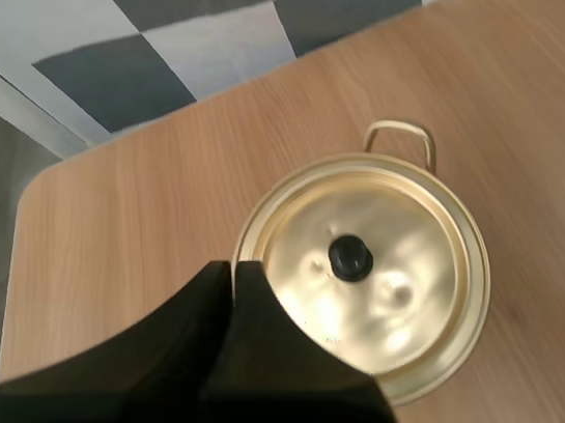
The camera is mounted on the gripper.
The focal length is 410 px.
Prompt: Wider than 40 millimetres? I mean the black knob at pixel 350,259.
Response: No.

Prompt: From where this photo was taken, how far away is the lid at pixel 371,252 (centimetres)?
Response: 27.1 centimetres.

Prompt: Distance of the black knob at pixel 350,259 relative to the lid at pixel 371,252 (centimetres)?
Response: 3.0 centimetres.

